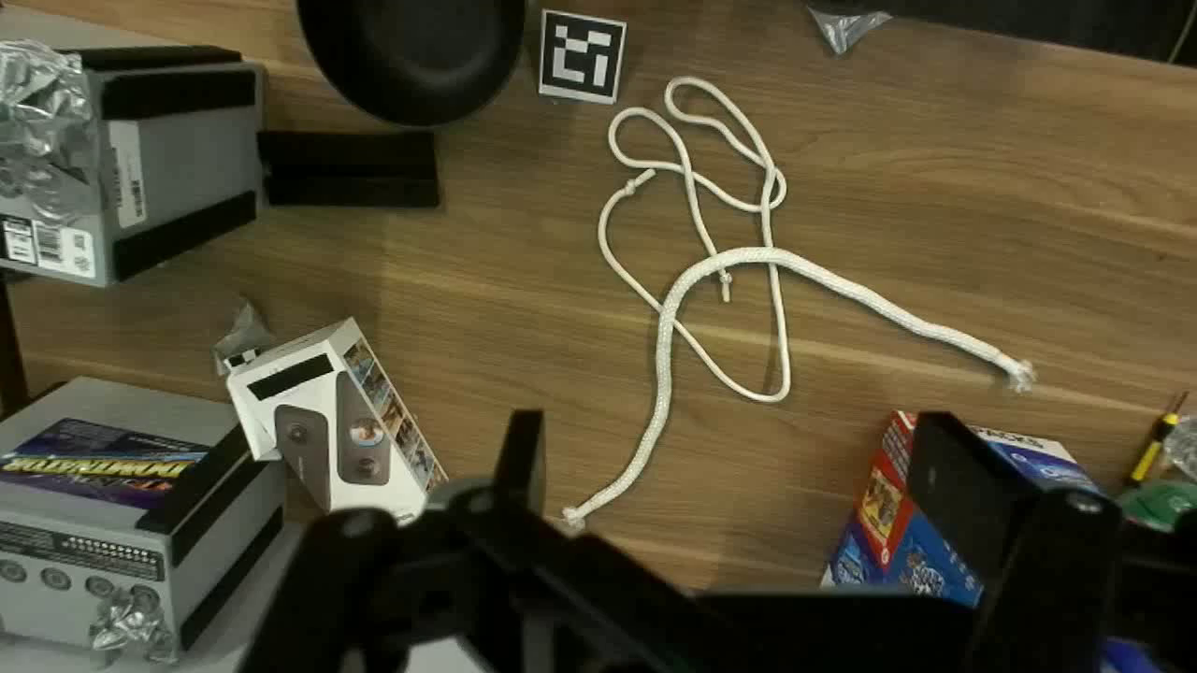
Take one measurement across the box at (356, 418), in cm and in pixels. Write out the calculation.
Actual span ≈ 12.5 cm
Opposite edges: (285, 458), (399, 396)
Apparent span = √((399 − 285)² + (458 − 396)²) = 130 px
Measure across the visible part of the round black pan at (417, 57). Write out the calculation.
Actual span ≈ 15.3 cm
Opposite edges: (317, 63), (514, 63)
Apparent span = 514 − 317 = 197 px
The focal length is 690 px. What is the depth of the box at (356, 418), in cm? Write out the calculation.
Distance from the camera = focal length × actual span ÷ apparent span = 690 × 12.5 ÷ 130 = 66.3 cm
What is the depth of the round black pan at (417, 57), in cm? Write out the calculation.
Distance from the camera = focal length × actual span ÷ apparent span = 690 × 15.3 ÷ 197 = 53.6 cm
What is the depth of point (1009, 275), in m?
0.613
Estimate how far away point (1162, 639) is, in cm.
11.2
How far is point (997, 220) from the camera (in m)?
0.595
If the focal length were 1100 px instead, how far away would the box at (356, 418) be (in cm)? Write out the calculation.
Distance from the camera = focal length × actual span ÷ apparent span = 1100 × 12.5 ÷ 130 = 105.8 cm
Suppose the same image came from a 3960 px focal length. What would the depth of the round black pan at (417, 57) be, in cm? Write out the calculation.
Distance from the camera = focal length × actual span ÷ apparent span = 3960 × 15.3 ÷ 197 = 307.6 cm
